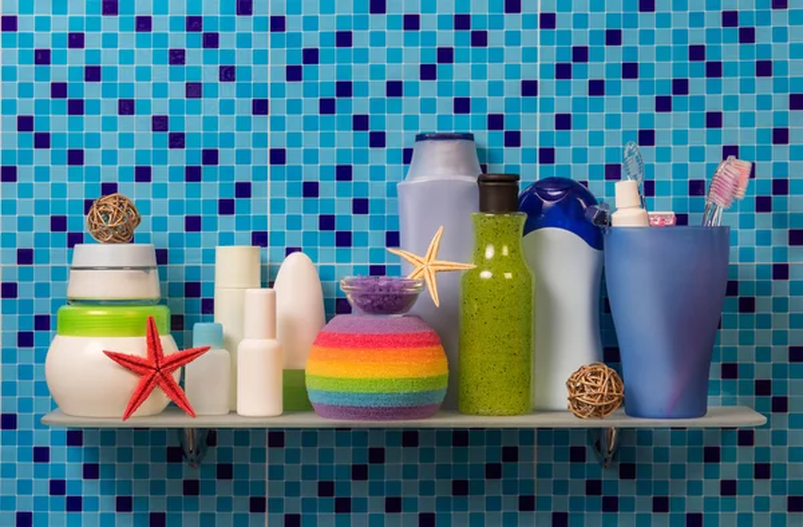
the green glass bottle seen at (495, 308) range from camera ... 42 inches
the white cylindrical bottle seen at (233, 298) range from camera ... 43 inches
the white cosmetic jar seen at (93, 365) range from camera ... 41 inches
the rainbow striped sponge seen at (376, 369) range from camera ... 40 inches
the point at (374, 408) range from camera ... 40 inches
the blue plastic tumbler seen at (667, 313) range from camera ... 41 inches
